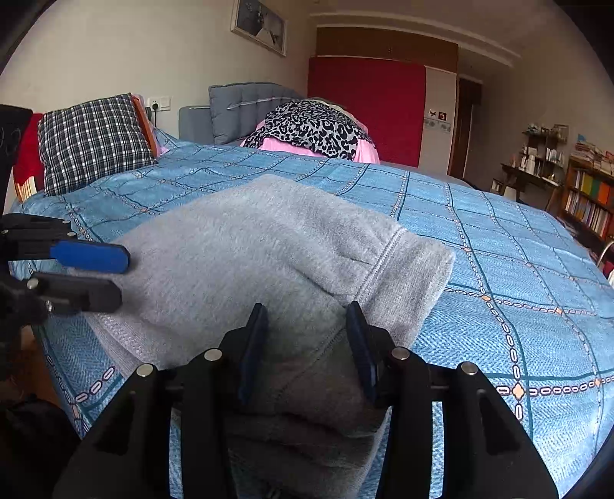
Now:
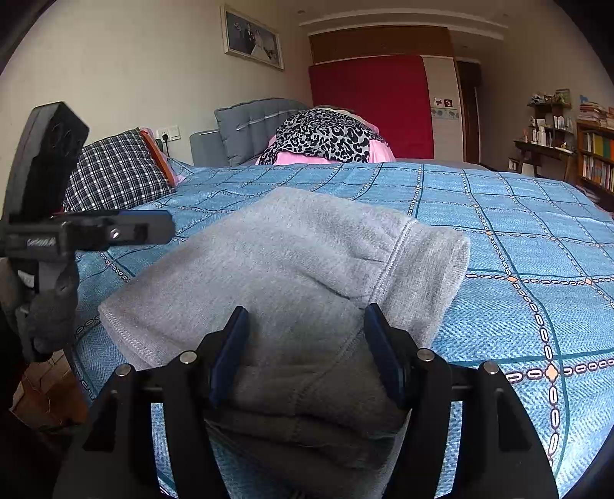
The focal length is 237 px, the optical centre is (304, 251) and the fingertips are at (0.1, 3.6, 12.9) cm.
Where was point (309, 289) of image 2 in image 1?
[294, 283]
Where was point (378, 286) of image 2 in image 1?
[364, 287]
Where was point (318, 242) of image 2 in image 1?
[306, 236]
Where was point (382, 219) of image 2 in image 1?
[373, 222]
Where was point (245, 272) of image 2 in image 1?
[229, 256]
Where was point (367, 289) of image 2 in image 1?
[353, 288]
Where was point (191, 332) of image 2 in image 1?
[168, 316]
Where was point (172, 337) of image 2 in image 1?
[149, 320]
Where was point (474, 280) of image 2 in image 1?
[449, 293]
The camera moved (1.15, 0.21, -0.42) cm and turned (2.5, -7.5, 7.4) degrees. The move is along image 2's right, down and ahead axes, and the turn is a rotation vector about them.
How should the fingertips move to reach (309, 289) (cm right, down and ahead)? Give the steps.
Match in image 1: (294, 283)
Lens distortion: small
Without the rotation = (294, 283) rotated by (-2.5, 7.5, -7.4) degrees = (330, 293)
Parallax in x = 330 - 309 = 21 px
Pixels from centre = 330 - 304 = 26 px
Depth = (focal length * move right - pixels from centre * move ahead) / parallax = (237 * 1.15 - 26 * (-0.42)) / 21 = (272.55 - (-10.92)) / 21 = 283.47 / 21 = 13.5 cm
Right of the camera = (x - centre x) * depth / focal length = (309 - 304) * 13.5 / 237 = 0.3 cm
Down from the camera = (y - centre y) * depth / focal length = (289 - 251) * 13.5 / 237 = 2.2 cm
Offset = (right, down, depth) - fingertips = (0.3, 2.2, 13.5) - (0.1, 3.6, 12.9) = (0.2, -1.4, 0.6) cm
Would closing now pinch that exact spot? maybe
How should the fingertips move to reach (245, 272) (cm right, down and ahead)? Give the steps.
Match in image 1: (229, 256)
Lens distortion: too large to triangulate
Depth by eye ~ 16.3 cm
Right of the camera ~ -4.2 cm
Down from the camera ~ 1.5 cm
Offset = (right, down, depth) - fingertips = (-4.2, 1.5, 16.3) - (0.1, 3.6, 12.9) = (-4.3, -2.1, 3.4) cm
Would closing now pinch that exact spot? no
